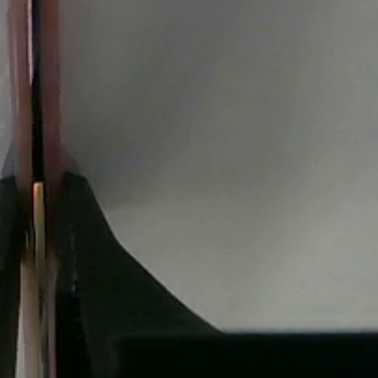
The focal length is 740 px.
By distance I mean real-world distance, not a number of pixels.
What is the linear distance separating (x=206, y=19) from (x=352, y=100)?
3.4cm

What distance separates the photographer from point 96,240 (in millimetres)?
109

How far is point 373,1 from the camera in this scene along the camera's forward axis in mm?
135

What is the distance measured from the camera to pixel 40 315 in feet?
0.494

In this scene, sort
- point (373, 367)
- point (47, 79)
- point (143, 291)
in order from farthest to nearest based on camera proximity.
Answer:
point (47, 79), point (143, 291), point (373, 367)

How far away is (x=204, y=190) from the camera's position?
6.00 inches

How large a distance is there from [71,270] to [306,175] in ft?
0.227

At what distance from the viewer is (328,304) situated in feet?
0.578

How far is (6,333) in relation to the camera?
0.107 meters

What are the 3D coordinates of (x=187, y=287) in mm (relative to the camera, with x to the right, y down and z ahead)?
(0, 12, 93)

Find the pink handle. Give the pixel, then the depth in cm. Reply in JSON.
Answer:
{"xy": [38, 374], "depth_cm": 16.7}

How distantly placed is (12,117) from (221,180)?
44 millimetres

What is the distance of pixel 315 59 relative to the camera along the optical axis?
0.458ft

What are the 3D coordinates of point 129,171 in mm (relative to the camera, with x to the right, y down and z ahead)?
(-12, -4, 147)

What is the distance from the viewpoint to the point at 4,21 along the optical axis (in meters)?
0.125

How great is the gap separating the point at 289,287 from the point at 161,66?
62mm

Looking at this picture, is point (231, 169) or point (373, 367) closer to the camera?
point (373, 367)

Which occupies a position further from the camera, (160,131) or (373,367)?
(160,131)
